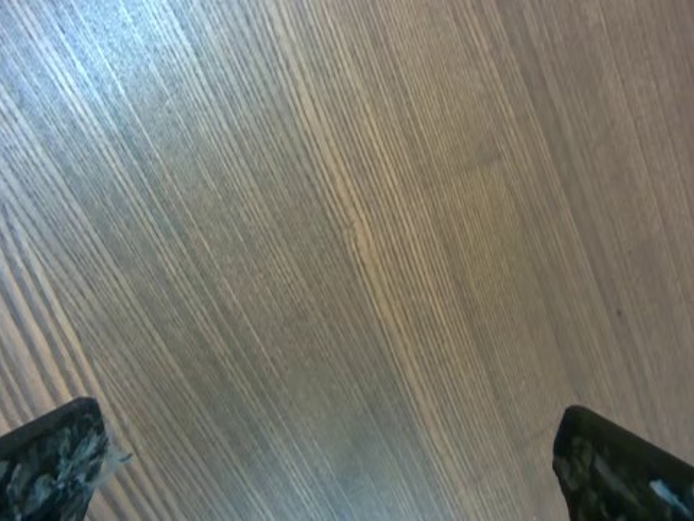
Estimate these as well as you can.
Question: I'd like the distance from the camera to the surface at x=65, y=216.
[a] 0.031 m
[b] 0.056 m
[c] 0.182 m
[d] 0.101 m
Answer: c

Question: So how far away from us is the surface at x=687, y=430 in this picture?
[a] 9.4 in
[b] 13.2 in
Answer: b

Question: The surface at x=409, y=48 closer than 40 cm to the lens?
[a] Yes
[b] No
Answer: a

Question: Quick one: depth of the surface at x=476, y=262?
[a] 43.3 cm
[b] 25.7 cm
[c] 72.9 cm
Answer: b

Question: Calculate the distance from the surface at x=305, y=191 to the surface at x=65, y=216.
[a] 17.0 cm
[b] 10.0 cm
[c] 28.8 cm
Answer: b

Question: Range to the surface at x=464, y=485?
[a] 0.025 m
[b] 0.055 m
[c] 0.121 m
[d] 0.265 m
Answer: d

